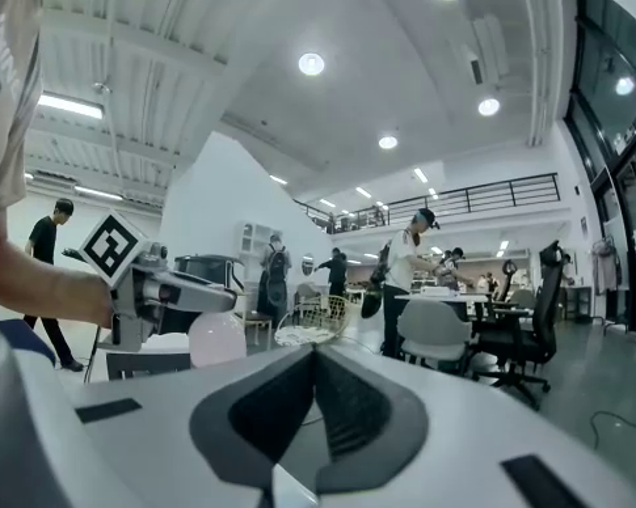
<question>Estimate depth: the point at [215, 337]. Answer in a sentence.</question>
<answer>The camera is separated from the point at [215, 337] by 0.22 m.</answer>
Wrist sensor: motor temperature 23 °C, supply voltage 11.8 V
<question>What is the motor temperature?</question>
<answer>The motor temperature is 23 °C.</answer>
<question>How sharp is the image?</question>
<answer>The image is somewhat soft and grainy, with little fine detail in the background.</answer>
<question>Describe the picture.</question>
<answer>A wide-angle view past a dark two-fingered gripper shows a bright, high-ceilinged indoor space with several people, tables and chairs, and someone's arm beside a second gripper device bearing a black-and-white marker.</answer>
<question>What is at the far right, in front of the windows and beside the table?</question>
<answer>It is a black office chair on wheels.</answer>
